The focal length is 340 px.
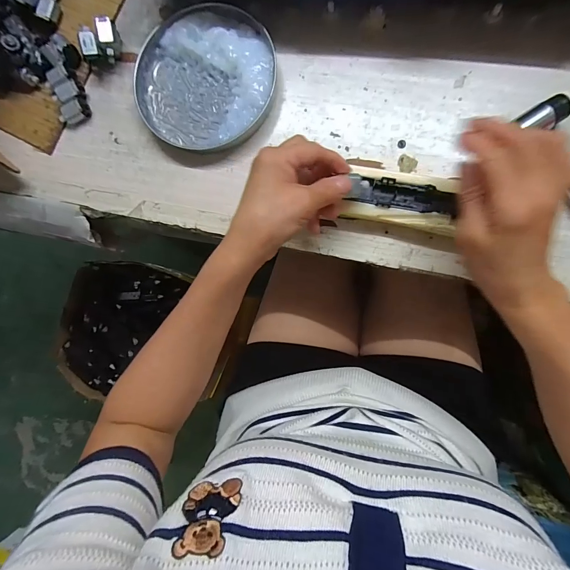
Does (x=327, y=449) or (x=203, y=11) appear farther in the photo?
(x=203, y=11)

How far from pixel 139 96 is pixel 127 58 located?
2.55 inches

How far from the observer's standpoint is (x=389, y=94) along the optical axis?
0.332 metres

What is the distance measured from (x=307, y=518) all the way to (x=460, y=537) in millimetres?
86

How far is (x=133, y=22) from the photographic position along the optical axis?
380mm

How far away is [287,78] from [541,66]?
0.237 m

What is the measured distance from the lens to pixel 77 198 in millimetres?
381

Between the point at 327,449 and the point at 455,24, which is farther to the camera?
the point at 455,24

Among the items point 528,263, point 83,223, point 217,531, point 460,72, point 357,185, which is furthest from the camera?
point 83,223

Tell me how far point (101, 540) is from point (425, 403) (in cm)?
31.5

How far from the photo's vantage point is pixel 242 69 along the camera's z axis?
0.343 m

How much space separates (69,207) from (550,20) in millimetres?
503

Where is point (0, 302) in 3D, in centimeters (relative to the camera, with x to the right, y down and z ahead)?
(-91.8, 5.8, 112.9)

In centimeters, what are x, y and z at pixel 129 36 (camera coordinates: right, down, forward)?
(-16.8, -27.0, 38.1)

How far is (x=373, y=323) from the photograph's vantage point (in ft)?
1.559

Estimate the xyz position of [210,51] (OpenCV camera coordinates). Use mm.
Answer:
(-75, -235, 351)

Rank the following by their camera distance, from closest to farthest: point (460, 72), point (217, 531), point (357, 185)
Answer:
point (217, 531) → point (357, 185) → point (460, 72)

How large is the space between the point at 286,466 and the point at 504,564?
126mm

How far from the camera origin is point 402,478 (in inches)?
8.68

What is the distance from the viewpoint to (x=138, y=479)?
235mm

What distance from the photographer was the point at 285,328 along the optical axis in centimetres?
48.7

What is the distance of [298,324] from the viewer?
0.486 m

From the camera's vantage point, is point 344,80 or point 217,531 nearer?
point 217,531
